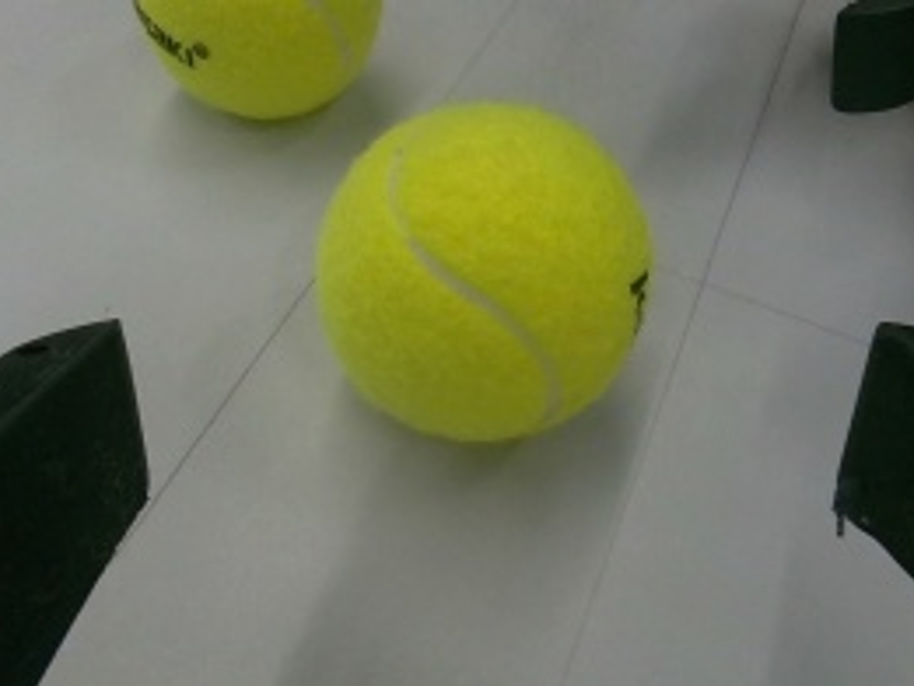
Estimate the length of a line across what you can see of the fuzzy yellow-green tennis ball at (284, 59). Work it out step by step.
Physical span ≈ 5.4 cm
Opposite edges: (159, 59), (365, 59)
Span in the image = 365 - 159 = 206 px
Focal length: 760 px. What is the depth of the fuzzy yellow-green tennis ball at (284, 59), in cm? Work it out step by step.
Distance = focal length * physical span / span in the image = 760 * 5.4 / 206 = 19.9 cm
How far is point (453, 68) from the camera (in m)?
0.25
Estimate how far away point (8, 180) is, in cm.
20.7
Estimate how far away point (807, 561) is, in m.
0.16
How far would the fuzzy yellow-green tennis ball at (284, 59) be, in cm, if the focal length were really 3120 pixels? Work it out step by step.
Distance = focal length * physical span / span in the image = 3120 * 5.4 / 206 = 81.8 cm
